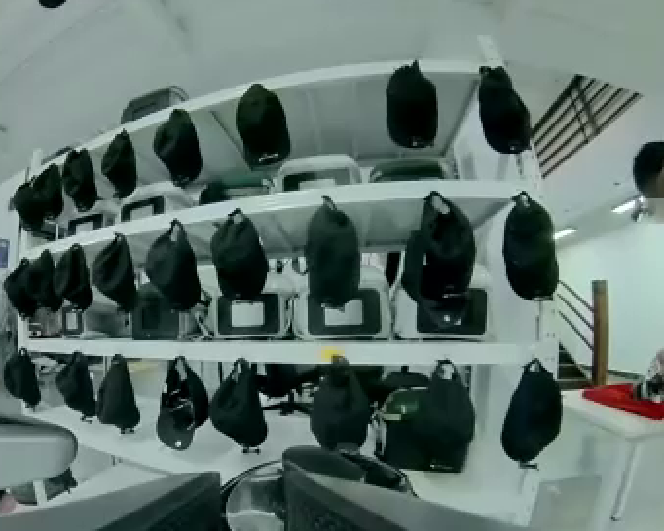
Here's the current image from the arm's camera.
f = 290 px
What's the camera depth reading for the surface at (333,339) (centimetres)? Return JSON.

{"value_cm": 93.7}

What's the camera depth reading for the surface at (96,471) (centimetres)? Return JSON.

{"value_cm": 112.6}

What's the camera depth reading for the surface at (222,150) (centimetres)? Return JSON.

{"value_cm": 121.2}

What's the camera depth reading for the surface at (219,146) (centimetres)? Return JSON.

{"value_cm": 118.0}

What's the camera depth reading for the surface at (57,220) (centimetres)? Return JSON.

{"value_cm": 98.2}

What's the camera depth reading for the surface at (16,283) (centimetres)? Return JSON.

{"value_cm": 78.5}

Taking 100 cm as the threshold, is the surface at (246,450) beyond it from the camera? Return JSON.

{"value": false}

